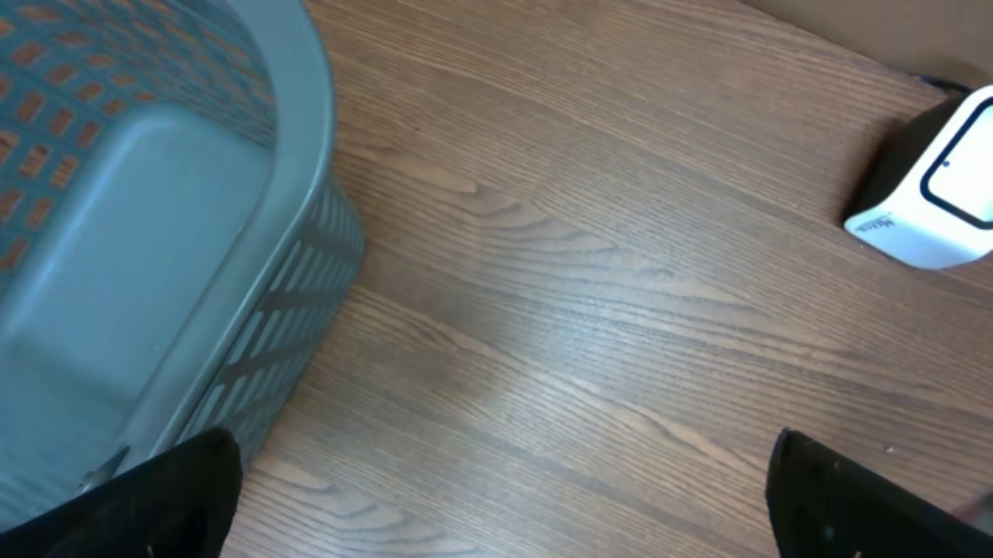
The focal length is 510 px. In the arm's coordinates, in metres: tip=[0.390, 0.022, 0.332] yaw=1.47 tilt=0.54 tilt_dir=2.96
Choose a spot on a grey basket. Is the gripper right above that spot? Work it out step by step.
Grey basket: at (180, 231)
Spot straight below the gripper: (479, 351)
Gap right in the picture ≈ -0.259 m
Gap up in the picture ≈ 0.099 m
Picture right, in the arm's axes = (cos(yaw), sin(yaw)) = (cos(1.47), sin(1.47)) = (0.101, 0.995)
Picture up, in the arm's axes = (-sin(yaw), cos(yaw)) = (-0.995, 0.101)
Move = gap right × picture right + gap up × picture up = -0.259 × (0.101, 0.995) + 0.099 × (-0.995, 0.101) = (-0.125, -0.248) m
Goal = tip + move = (0.390, 0.022) + (-0.125, -0.248) = (0.265, -0.226) m
Length of the move = √((-0.125)² + (-0.248)²) = 0.278 m
Lined up (within 0.02 m)? 0.278 ≥ 0.02, so no
